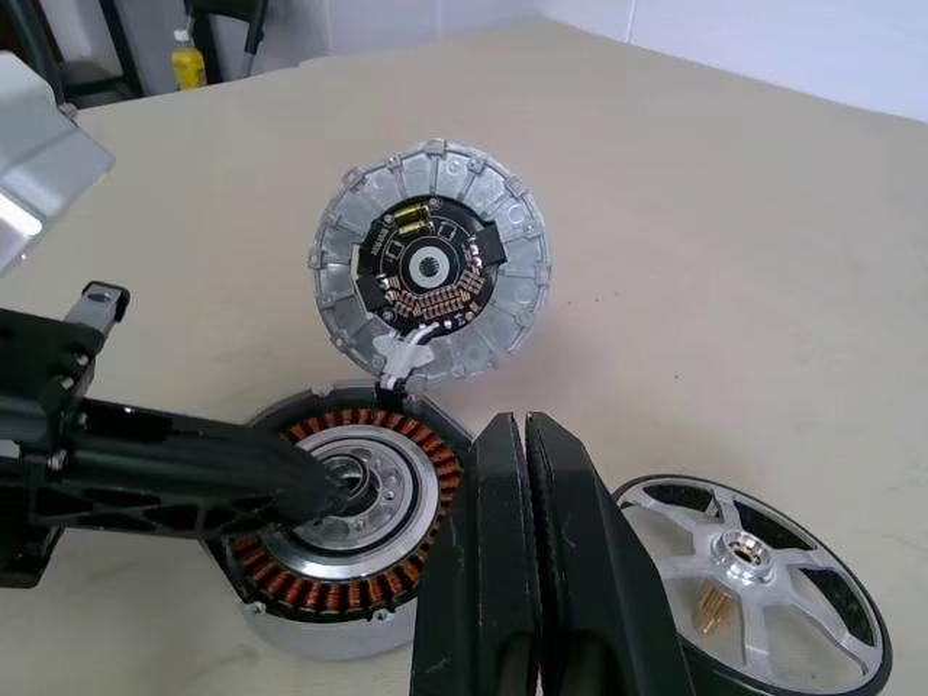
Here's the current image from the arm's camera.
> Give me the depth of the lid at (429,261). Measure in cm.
21
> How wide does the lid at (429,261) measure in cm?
9
